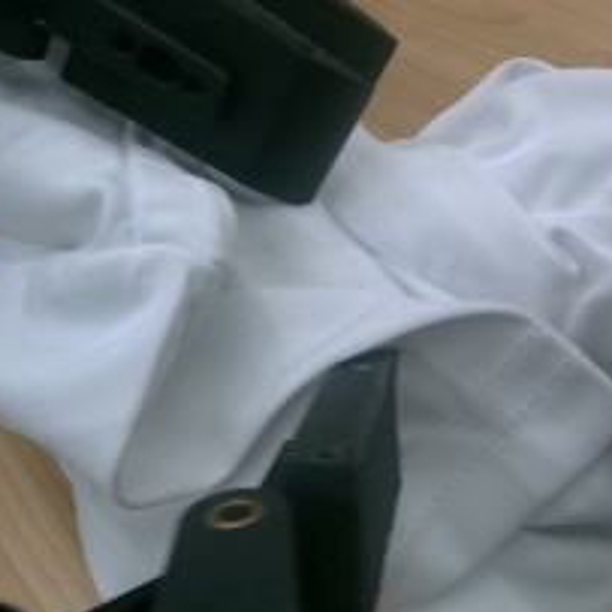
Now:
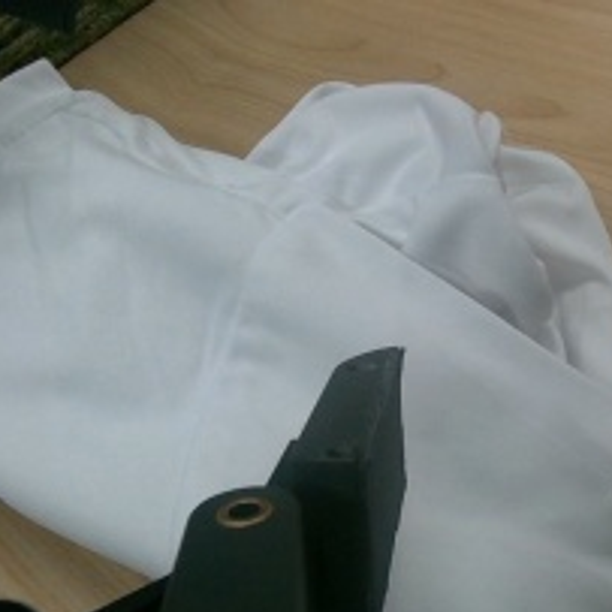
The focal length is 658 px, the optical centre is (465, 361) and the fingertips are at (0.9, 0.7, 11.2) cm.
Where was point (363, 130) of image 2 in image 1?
[576, 120]
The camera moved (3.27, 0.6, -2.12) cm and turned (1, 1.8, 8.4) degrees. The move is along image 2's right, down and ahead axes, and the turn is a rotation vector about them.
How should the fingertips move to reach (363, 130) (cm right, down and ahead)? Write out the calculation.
In image 1: (576, 120)
Lens distortion: small
Without the rotation = (576, 120) rotated by (-1, -1.8, -8.4) degrees = (519, 122)
Shift in x = 519 − 363 = 156 px
Pixels from centre = 519 − 465 = 54 px
Depth = (focal length × move right − pixels from centre × move ahead) ÷ shift = (658 × 3.27 − 54 × (-2.12)) ÷ 156 = (2151.66 − (-114.48)) ÷ 156 = 2266.14 ÷ 156 = 14.5 cm
Right of the camera = (x − centre x) × depth ÷ focal length = (363 − 465) × 14.5 ÷ 658 = -2.2 cm
Down from the camera = (y − centre y) × depth ÷ focal length = (130 − 361) × 14.5 ÷ 658 = -5.1 cm
Offset = (right, down, depth) − fingertips = (-2.2, -5.1, 14.5) − (0.9, 0.7, 11.2) = (-3.1, -5.8, 3.3) cm
If I closed now, would that point be between the fingertips? no
